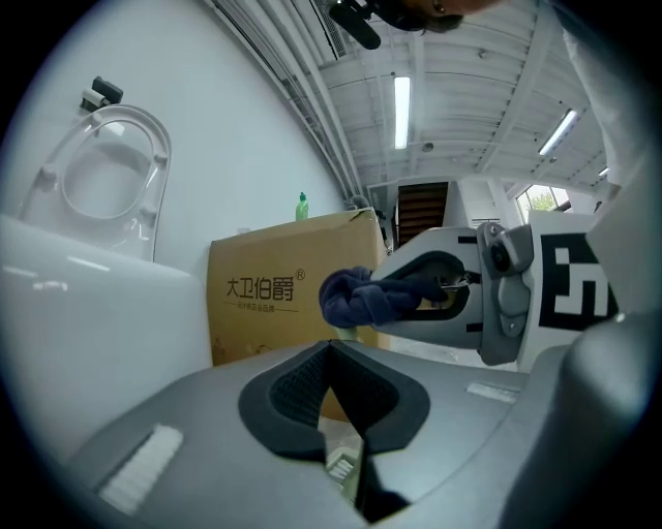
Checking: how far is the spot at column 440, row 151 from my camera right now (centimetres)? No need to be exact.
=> The spot at column 440, row 151 is at a depth of 216 cm.
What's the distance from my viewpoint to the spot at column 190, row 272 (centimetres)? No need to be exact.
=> Measured from the camera, the spot at column 190, row 272 is 58 cm away.
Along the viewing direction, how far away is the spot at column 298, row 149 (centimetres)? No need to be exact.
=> Along the camera's viewing axis, the spot at column 298, row 149 is 159 cm out.
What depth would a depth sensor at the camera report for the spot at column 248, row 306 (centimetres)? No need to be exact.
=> Looking through the camera, the spot at column 248, row 306 is about 52 cm away.
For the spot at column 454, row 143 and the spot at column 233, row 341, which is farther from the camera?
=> Comparing the spot at column 454, row 143 with the spot at column 233, row 341, the object at greater depth is the spot at column 454, row 143.
